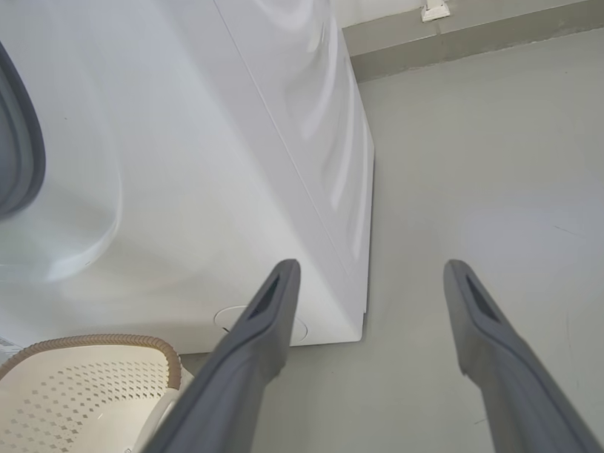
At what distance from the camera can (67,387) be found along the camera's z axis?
1.731 feet

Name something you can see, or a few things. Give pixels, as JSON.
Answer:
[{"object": "darker grey-olive skirting band", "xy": [553, 15]}]

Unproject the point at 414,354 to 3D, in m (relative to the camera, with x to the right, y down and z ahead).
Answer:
(0.134, 0.152, 0.419)

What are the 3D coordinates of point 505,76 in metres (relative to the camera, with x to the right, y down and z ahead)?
(0.422, -0.313, 0.684)

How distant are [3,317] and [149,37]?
19.24 inches

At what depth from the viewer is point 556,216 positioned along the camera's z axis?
44.4cm

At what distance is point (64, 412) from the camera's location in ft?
1.761

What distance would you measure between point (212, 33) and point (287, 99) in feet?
0.322

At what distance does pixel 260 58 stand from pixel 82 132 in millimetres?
137

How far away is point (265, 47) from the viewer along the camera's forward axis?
0.922ft

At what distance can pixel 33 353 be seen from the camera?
19.25 inches

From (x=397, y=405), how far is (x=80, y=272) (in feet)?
1.169

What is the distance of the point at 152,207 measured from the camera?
11.79 inches

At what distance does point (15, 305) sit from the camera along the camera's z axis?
483 mm

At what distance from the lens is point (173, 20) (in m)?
0.192

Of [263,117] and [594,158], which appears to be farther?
[594,158]

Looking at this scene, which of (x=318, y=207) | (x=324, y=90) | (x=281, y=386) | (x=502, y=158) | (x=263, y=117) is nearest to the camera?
(x=263, y=117)

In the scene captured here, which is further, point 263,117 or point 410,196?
point 410,196
